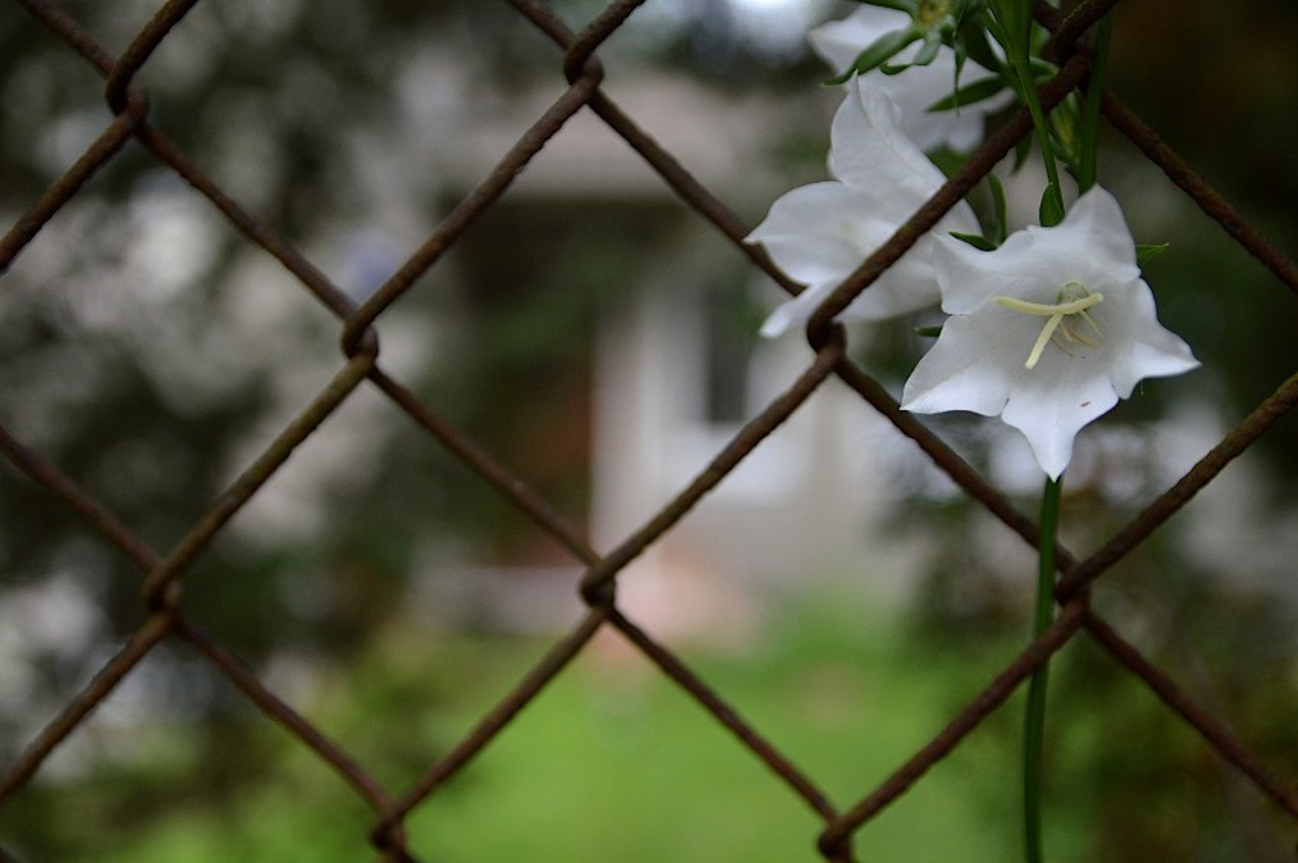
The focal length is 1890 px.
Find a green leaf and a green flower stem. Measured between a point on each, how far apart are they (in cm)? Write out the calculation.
Green leaf: pixel (879, 52), depth ≈ 28.2 cm
Green flower stem: pixel (1094, 105), depth ≈ 27.8 cm
Offset in the image plane ≈ 3.2 cm
Depth offset = 28.2 − 27.8 = 0.4 cm
Total distance = √(offset in the image plane² + depth offset²) = √(3.2² + 0.4²) = 3.2 cm
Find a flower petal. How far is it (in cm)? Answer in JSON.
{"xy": [820, 232], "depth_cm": 29.7}
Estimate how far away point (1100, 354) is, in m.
0.275
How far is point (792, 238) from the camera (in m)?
0.296
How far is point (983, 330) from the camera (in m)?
0.275
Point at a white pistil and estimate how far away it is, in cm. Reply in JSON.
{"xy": [1058, 317], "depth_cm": 26.8}
